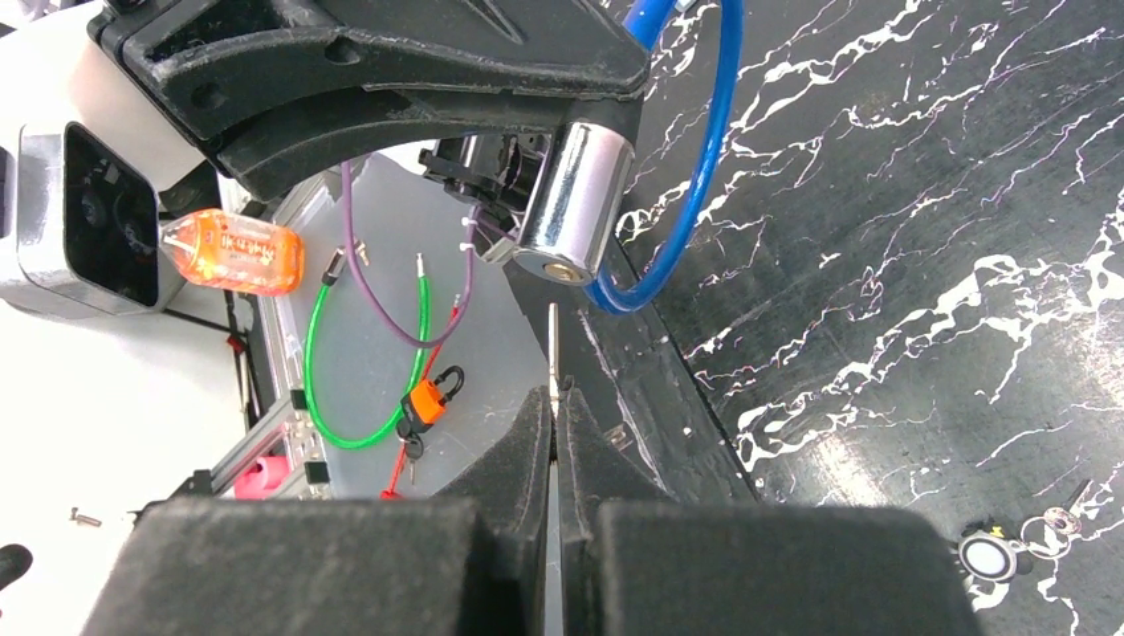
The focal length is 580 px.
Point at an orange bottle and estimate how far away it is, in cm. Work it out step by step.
Pixel: (236, 252)
Endpoints: (226, 288), (238, 216)
Apparent span = sqrt((238 - 226)**2 + (288 - 216)**2) = 73 px
Physical span ~ 10.0 cm
Distance = focal length * physical span / apparent span = 580 * 10.0 / 73 = 79.5 cm
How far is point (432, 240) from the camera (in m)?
0.683
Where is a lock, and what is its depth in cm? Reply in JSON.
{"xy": [423, 403], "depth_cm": 62.5}
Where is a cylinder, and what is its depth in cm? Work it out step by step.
Pixel: (579, 188)
Endpoints: (551, 280), (598, 124)
Apparent span = sqrt((598 - 551)**2 + (280 - 124)**2) = 163 px
Physical span ~ 4.4 cm
Distance = focal length * physical span / apparent span = 580 * 4.4 / 163 = 15.7 cm
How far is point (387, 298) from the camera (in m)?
0.721
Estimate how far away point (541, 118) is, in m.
0.170
